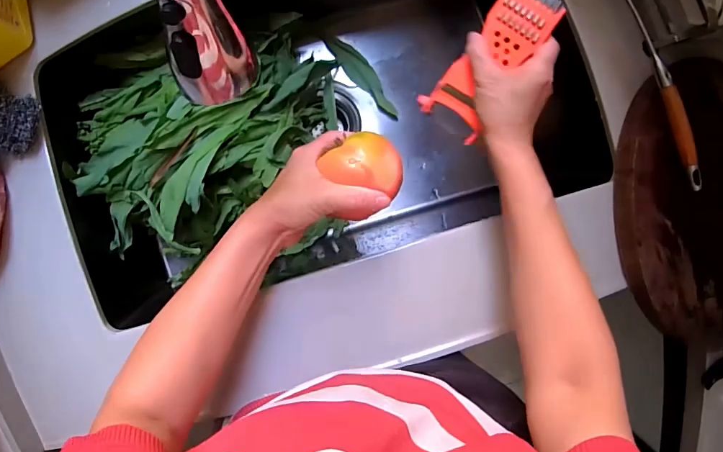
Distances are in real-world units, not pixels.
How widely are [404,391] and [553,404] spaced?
4.63 inches

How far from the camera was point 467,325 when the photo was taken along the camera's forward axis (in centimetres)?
45.0

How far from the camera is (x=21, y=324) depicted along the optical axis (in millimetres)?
412

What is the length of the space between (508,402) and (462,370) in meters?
0.062

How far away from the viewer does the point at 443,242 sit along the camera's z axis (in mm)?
444

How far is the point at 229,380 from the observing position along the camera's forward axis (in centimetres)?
43.1

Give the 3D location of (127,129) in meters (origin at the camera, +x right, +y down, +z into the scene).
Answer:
(-0.289, -0.130, 0.495)

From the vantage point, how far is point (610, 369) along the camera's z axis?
11.52 inches

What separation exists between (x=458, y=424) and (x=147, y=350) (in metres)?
0.251

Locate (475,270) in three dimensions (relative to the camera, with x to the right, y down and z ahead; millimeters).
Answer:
(118, 44, 447)

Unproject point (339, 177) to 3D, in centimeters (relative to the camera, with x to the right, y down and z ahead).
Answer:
(-1.8, -4.0, 37.0)

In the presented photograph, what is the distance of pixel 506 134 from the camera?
356mm

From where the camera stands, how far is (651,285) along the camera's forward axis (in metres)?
0.420

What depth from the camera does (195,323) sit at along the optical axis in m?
0.322

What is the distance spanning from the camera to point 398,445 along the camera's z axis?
25.6cm
